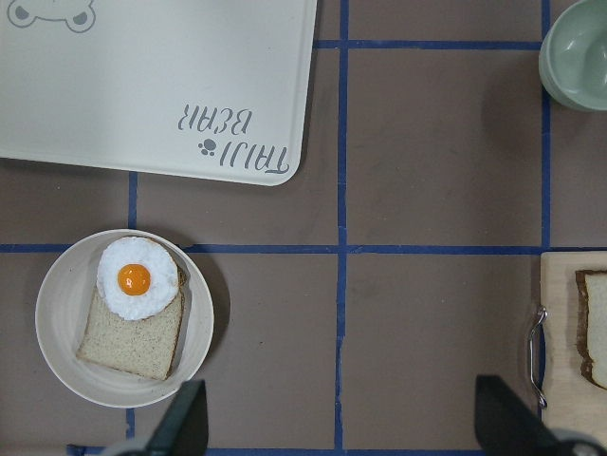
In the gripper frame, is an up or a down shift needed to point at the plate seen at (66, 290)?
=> Down
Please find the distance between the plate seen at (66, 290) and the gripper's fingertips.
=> Roughly 0.448 metres
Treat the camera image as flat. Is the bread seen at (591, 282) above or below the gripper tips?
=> Above
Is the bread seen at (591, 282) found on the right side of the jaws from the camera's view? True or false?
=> True
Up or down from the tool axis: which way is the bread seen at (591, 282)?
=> Down
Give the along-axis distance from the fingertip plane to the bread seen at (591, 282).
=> Roughly 0.325 metres
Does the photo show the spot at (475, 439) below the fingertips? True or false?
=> True
